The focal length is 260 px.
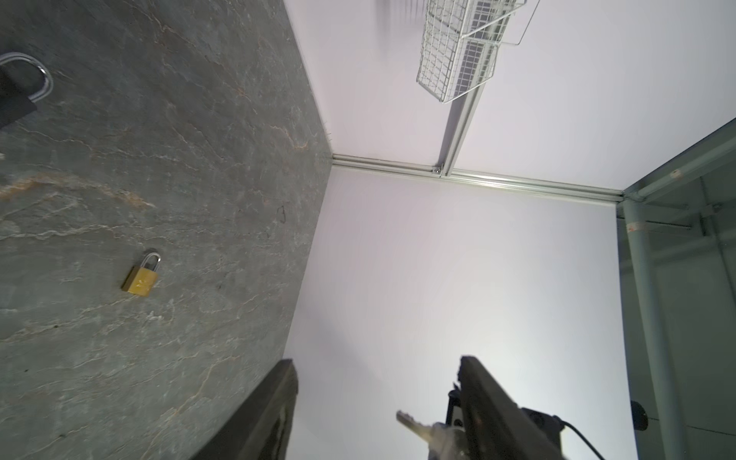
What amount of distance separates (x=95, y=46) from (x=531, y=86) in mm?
687

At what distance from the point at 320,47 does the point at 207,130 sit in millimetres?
359

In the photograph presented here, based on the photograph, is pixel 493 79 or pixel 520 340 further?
pixel 520 340

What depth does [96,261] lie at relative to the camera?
23.0 centimetres

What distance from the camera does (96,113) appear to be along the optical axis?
0.215 metres

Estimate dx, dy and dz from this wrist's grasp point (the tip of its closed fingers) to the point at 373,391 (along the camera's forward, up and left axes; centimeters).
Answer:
(61.7, -37.5, -0.2)

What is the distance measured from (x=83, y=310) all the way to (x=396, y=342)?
0.659m

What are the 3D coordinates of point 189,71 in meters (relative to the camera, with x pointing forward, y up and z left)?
(0.295, 0.165, 0.209)

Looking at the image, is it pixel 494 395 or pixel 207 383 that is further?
pixel 207 383

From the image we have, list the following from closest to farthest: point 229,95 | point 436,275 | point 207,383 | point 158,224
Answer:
point 158,224
point 229,95
point 207,383
point 436,275

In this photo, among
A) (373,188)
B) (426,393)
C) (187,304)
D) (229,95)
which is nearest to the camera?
(187,304)

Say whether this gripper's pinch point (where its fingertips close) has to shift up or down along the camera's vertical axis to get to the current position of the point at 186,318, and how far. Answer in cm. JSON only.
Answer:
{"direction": "down", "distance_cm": 6.2}

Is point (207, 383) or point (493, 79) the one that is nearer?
point (207, 383)

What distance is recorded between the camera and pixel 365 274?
80.7 cm

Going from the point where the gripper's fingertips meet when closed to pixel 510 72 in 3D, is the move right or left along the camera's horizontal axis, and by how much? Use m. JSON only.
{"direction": "right", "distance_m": 0.287}

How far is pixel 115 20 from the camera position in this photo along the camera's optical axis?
0.220 metres

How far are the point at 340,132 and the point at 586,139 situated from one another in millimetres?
676

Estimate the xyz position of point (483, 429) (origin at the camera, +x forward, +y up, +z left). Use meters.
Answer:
(0.078, -0.057, -0.033)

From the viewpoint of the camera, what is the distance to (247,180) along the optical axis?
430 millimetres

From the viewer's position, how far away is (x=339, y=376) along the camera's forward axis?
28.44 inches

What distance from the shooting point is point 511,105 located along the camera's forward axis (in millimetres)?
614

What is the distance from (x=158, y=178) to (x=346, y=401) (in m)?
0.673

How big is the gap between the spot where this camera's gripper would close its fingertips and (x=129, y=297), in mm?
301

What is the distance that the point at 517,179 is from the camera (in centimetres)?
86.8

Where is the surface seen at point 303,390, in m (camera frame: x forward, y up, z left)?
(0.713, -0.424, 0.191)

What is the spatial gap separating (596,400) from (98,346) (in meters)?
1.013

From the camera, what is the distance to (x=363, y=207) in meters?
0.880
